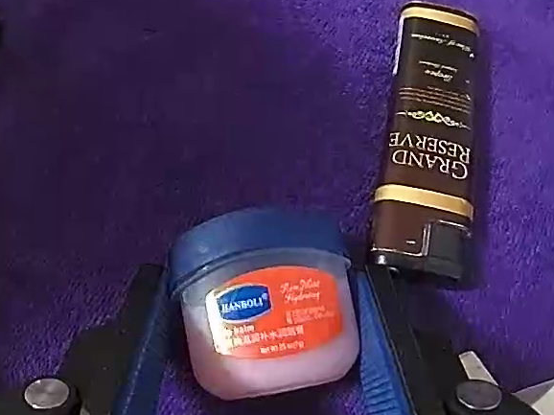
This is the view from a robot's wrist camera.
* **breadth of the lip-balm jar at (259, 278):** 3.3 cm.
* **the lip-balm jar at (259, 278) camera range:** 10.7 cm.
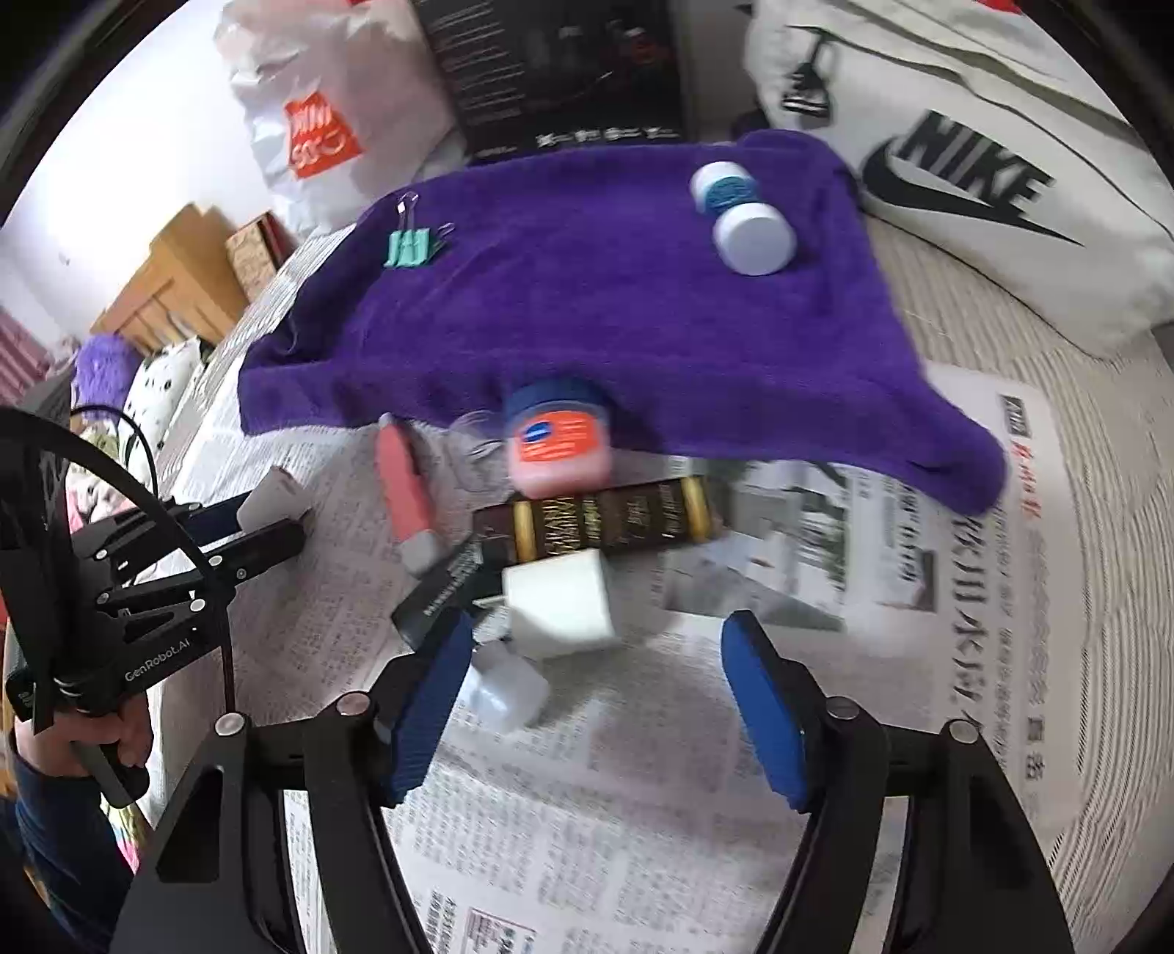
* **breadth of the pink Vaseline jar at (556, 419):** 3.3 cm.
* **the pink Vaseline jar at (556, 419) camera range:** 14.3 cm.
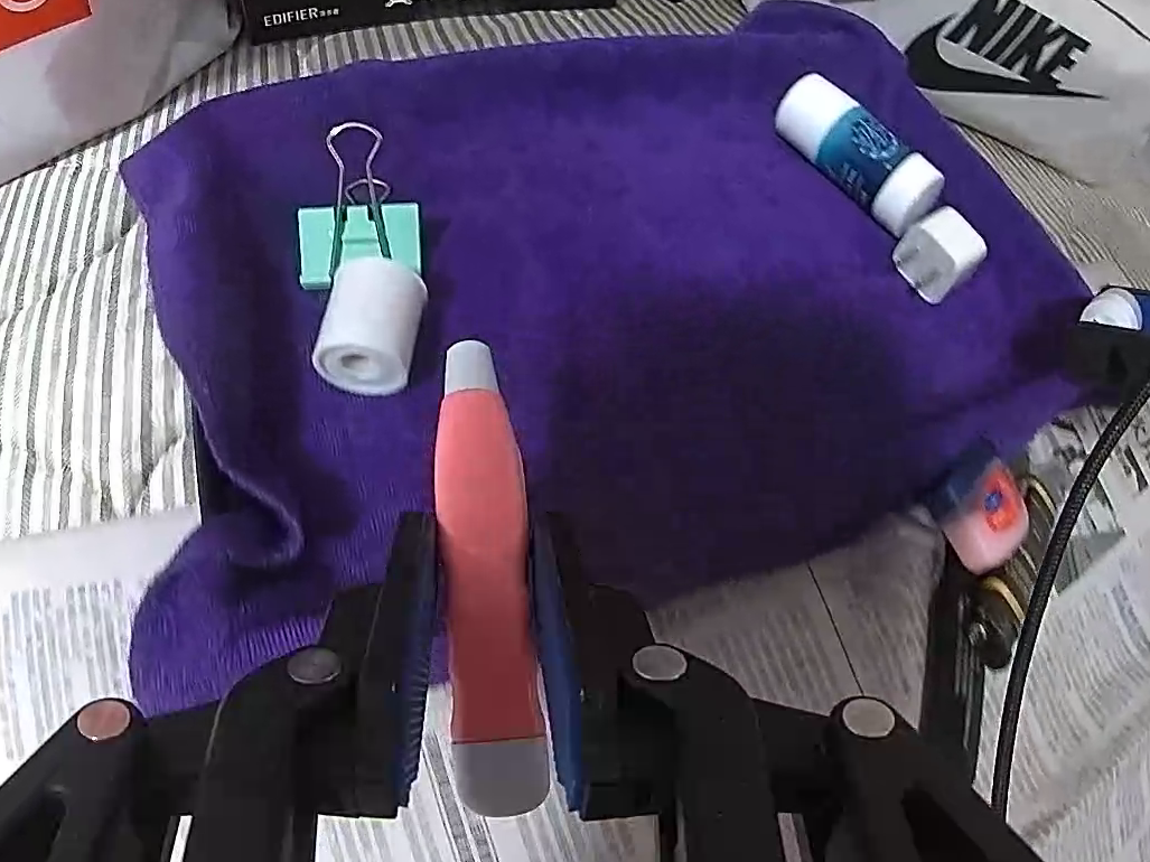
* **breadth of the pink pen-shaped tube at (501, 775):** 1.3 cm.
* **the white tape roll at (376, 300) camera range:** 19.7 cm.
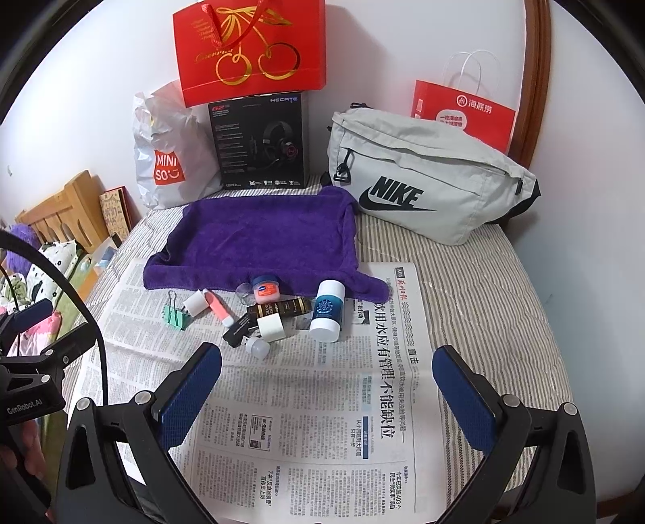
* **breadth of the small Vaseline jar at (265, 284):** 3.5 cm.
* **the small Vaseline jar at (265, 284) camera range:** 32.1 cm.
